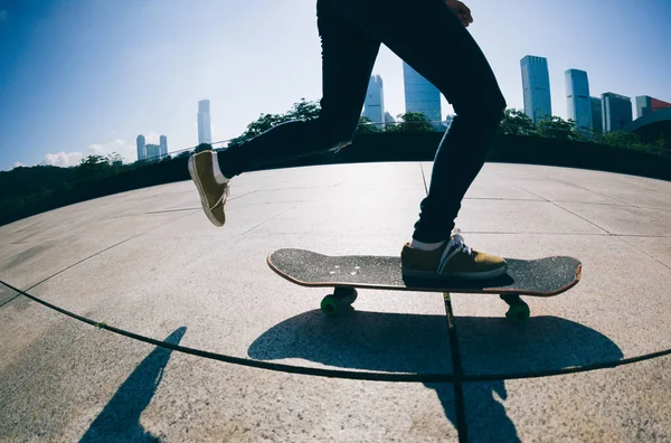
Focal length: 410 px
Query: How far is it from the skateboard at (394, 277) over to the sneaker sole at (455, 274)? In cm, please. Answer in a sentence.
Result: That's roughly 15.4 cm.
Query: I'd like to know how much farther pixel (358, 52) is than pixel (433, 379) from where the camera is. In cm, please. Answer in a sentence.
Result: Pixel (358, 52) is farther by 38.2 cm.
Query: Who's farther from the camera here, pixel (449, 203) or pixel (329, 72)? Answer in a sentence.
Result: I think pixel (329, 72).
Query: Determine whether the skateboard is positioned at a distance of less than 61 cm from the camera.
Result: no
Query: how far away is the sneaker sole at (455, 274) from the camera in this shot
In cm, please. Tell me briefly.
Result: Depth: 103.1 cm.
